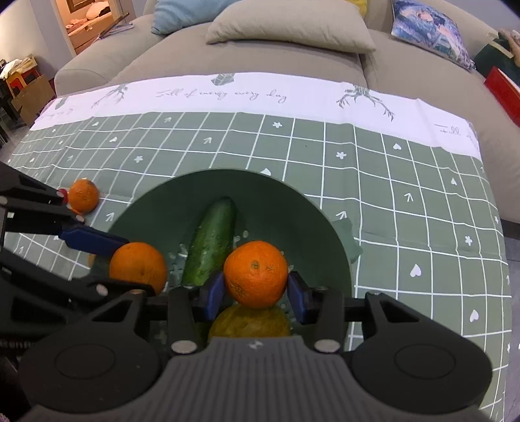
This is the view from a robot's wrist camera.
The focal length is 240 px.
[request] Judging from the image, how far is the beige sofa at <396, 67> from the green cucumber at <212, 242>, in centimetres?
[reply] roughly 62.3 cm
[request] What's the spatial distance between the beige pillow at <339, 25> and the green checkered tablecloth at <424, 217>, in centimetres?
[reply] Straight line: 50.6 cm.
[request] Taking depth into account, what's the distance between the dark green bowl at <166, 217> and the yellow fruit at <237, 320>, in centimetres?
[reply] approx 11.0 cm
